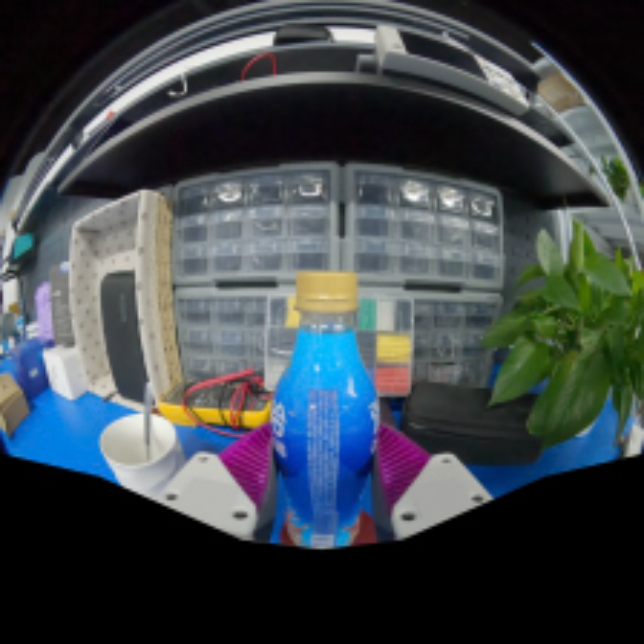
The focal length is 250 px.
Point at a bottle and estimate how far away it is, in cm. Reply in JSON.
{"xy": [326, 383], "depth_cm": 9.9}
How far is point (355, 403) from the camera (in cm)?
10.0
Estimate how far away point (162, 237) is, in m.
0.313
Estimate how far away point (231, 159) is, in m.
0.400
